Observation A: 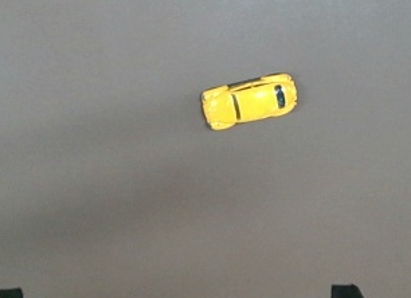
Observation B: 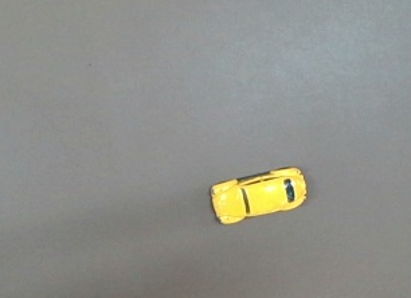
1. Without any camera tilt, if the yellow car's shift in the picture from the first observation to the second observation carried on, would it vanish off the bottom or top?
bottom
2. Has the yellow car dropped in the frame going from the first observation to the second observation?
yes
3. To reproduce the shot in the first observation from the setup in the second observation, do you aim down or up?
down
